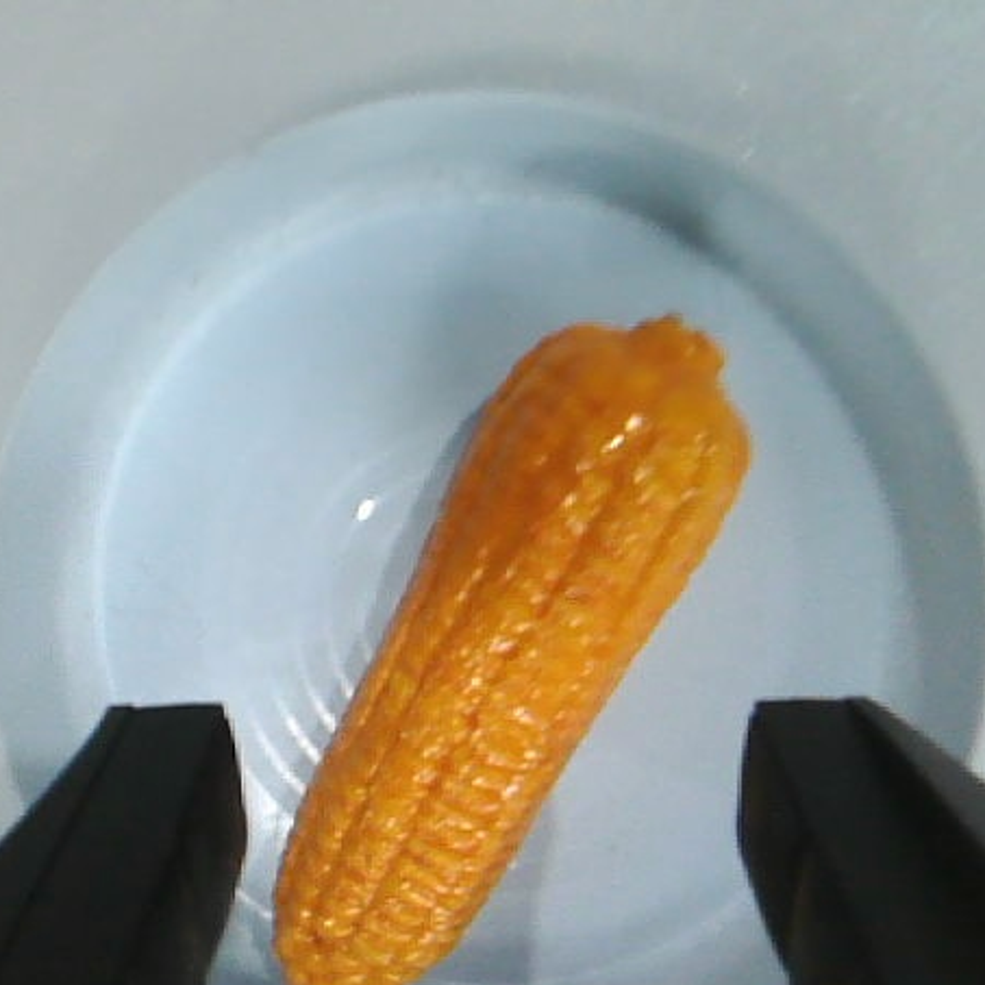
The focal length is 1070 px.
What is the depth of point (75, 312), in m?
0.202
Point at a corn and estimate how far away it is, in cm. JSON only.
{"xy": [605, 462], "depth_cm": 15.8}
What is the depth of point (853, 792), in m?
0.095
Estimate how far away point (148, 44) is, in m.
0.198
